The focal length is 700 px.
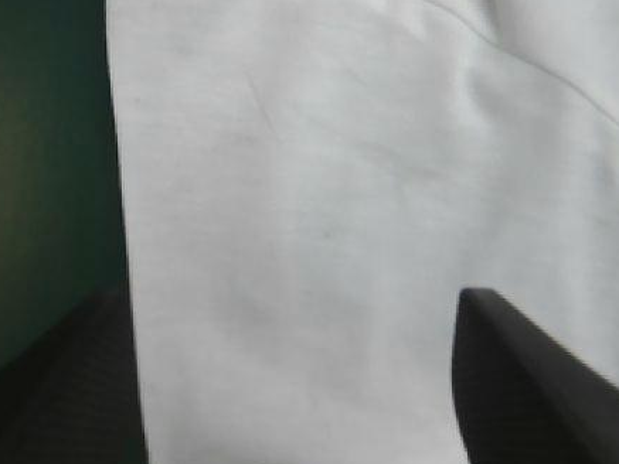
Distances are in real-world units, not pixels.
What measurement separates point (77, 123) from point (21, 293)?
54 millimetres

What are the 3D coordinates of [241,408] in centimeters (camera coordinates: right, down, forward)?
(-2.1, 5.3, 21.9)

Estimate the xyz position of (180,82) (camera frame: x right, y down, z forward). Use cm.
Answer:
(-3.9, -4.5, 20.7)

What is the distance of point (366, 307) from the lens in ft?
0.723

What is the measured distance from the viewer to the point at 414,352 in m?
0.225

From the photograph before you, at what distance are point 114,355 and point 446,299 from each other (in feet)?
0.450

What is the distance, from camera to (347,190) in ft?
0.705

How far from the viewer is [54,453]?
0.087 meters

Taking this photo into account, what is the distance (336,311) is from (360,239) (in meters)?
0.023

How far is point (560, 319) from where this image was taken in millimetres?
227

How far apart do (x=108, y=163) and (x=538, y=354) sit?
0.150m

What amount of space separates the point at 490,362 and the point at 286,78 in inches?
5.02

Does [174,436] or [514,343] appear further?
[174,436]

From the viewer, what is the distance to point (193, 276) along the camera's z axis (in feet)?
0.698

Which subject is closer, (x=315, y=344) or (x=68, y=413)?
(x=68, y=413)

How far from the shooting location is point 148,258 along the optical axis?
0.691 ft

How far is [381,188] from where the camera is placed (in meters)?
0.217

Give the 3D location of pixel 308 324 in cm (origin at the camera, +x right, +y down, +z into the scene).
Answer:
(0.0, 2.8, 21.9)

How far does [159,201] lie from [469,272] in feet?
0.322

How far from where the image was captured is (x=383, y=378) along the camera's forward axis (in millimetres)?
225
